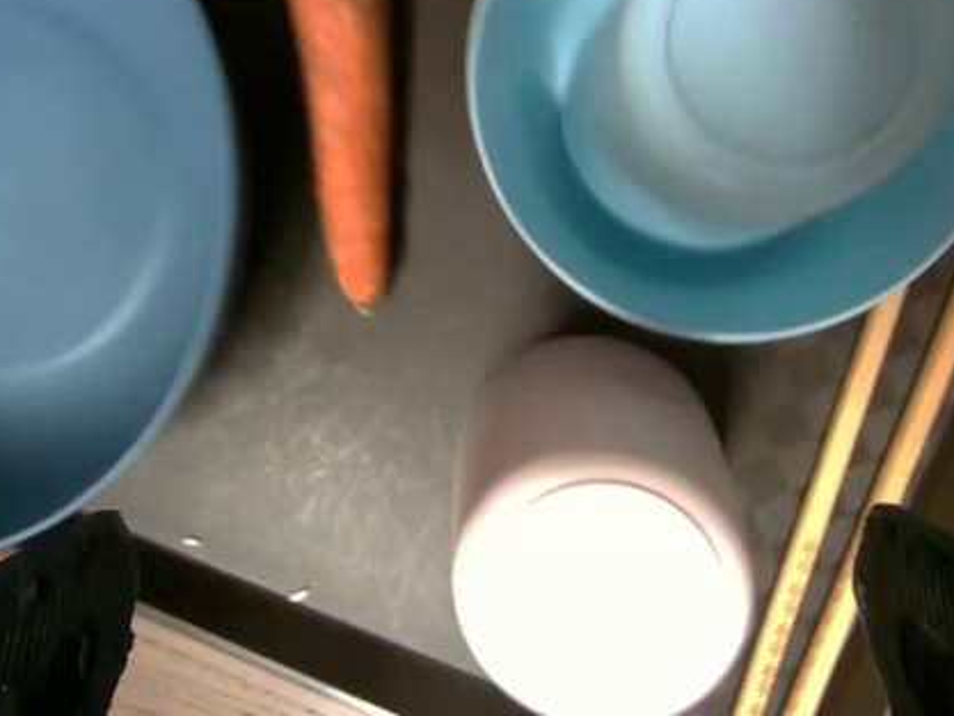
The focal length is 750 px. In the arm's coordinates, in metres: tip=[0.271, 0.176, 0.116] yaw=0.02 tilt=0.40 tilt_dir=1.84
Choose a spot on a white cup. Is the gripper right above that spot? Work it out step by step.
White cup: at (605, 579)
Spot straight below the gripper: (503, 474)
Offset right in the picture ~ 0.019 m
Offset up in the picture ~ -0.018 m
Picture right, in the arm's axes = (cos(yaw), sin(yaw)) = (cos(0.02), sin(0.02)) = (1.000, 0.020)
Picture up, in the arm's axes = (-sin(yaw), cos(yaw)) = (-0.020, 1.000)
Move = offset right * picture right + offset up * picture up = 0.019 * (1.000, 0.020) + (-0.018) * (-0.020, 1.000) = (0.019, -0.018) m
Goal = tip + move = (0.271, 0.176) + (0.019, -0.018) = (0.290, 0.158) m
Distance to move = sqrt(0.019**2 + (-0.018)**2) = 0.026 m
Lined up (within 0.02 m)? 0.026 >= 0.02, so no
